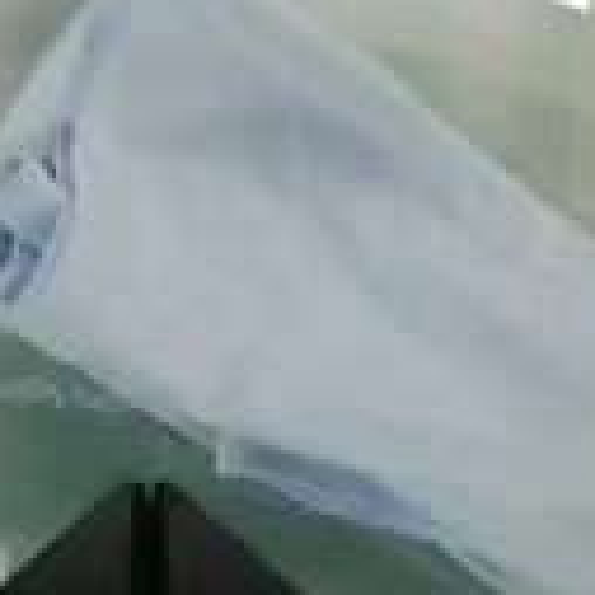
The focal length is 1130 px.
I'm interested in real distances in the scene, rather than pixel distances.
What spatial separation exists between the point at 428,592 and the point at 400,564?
0.062 ft

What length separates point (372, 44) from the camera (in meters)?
0.49

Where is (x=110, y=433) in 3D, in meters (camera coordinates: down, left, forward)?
(0.049, 0.068, 0.403)

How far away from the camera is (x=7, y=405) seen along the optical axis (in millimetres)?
382

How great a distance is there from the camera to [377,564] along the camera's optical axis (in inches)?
18.14

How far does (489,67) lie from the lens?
520 mm

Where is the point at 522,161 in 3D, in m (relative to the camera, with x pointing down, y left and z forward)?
(-0.061, -0.101, 0.526)

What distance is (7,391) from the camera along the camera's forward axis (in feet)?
1.26

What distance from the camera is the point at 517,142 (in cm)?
52.6

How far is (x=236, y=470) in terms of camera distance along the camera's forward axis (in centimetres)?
41.9

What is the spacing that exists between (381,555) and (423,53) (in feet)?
0.70

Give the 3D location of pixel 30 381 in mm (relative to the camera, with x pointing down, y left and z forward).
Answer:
(30, 94, 388)

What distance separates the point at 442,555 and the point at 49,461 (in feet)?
0.60

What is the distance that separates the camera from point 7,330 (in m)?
0.39

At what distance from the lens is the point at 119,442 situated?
404 millimetres

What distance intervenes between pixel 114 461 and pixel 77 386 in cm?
3.1

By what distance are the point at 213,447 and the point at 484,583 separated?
14.9 centimetres
